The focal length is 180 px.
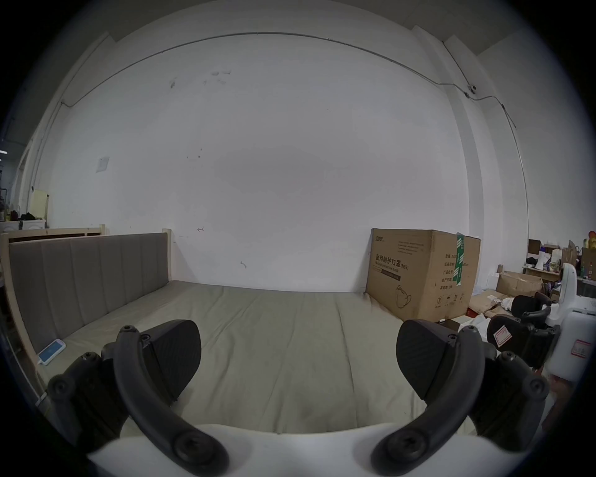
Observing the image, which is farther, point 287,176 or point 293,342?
point 287,176

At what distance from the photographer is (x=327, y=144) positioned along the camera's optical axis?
1.205 m

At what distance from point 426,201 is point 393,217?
0.432 m

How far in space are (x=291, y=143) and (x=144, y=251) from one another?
1225mm

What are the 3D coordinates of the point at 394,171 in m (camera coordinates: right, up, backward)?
(0.808, 0.565, -1.271)

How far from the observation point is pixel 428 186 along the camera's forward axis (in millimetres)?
1314

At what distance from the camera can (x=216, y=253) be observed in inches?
45.57

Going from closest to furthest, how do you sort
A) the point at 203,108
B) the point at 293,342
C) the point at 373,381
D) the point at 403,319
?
the point at 373,381 → the point at 293,342 → the point at 403,319 → the point at 203,108

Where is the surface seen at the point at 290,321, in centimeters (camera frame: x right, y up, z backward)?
(-3.7, -38.7, -77.2)

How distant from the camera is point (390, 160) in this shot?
49.72 inches

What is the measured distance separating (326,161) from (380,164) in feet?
1.524

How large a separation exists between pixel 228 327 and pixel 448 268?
43.32 inches

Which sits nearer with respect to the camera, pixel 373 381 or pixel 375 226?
pixel 373 381

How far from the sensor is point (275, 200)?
3.894ft

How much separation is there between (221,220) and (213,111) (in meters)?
0.933

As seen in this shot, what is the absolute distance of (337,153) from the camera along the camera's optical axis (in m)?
1.218

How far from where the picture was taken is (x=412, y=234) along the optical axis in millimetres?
824

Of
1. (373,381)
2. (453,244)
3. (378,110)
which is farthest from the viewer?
(378,110)

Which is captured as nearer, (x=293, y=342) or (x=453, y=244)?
(x=293, y=342)

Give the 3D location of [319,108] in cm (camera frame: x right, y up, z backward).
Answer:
(17.8, 107.4, -118.3)

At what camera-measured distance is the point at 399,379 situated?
37.2 cm

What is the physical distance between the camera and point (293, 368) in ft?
1.501

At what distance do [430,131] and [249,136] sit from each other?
5.918 ft
